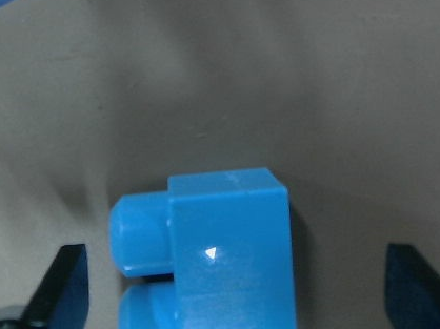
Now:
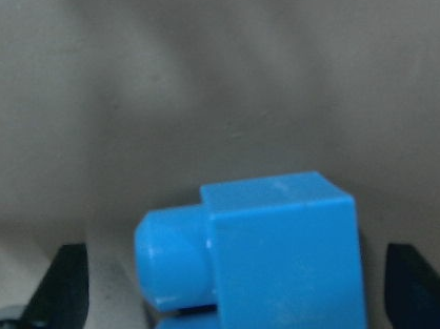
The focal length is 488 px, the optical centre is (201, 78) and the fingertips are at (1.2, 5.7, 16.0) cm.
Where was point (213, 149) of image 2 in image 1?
[182, 145]
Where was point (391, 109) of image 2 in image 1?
[332, 118]
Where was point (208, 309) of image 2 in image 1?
[167, 278]
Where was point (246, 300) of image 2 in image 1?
[195, 269]
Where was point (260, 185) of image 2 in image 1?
[217, 177]
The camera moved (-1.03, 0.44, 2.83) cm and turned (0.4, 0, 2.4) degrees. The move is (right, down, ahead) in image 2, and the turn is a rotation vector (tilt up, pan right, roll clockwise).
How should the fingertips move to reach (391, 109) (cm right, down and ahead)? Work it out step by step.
Same point in image 1: (332, 118)
Lens distortion: small
With the camera's turn undone = (332, 118) rotated by (-0.4, 0, -2.4) degrees = (334, 116)
Parallax in x = 334 − 391 = -57 px
Pixels from centre = 334 − 201 = 133 px
Depth = (focal length × move right − pixels from centre × move ahead) / parallax = (488 × (-1.03) − 133 × 2.83) / (-57) = (-502.64 − 376.39) / (-57) = -879.03 / (-57) = 15.4 cm
Right of the camera = (x − centre x) × depth / focal length = (391 − 201) × 15.4 / 488 = 6.0 cm
Down from the camera = (y − centre y) × depth / focal length = (109 − 78) × 15.4 / 488 = 1.0 cm
From the fingertips = (right, down, depth) − fingertips = (6.0, 1.0, 15.4) − (1.2, 5.7, 16.0) = (4.8, -4.7, -0.6) cm
Is that point where the fingertips would close? no
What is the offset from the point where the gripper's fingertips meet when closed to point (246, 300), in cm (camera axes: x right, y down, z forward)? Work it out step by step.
Same point in image 1: (195, 269)
Lens distortion: small
With the camera's turn undone = (195, 269) rotated by (-0.4, 0, -2.4) degrees = (203, 273)
Parallax in x = 203 − 246 = -43 px
Pixels from centre = 203 − 201 = 2 px
Depth = (focal length × move right − pixels from centre × move ahead) / parallax = (488 × (-1.03) − 2 × 2.83) / (-43) = (-502.64 − 5.66) / (-43) = -508.3 / (-43) = 11.8 cm
Right of the camera = (x − centre x) × depth / focal length = (246 − 201) × 11.8 / 488 = 1.1 cm
Down from the camera = (y − centre y) × depth / focal length = (300 − 78) × 11.8 / 488 = 5.4 cm
From the fingertips = (right, down, depth) − fingertips = (1.1, 5.4, 11.8) − (1.2, 5.7, 16.0) = (-0.1, -0.3, -4.2) cm
Is that point where the fingertips would close? maybe
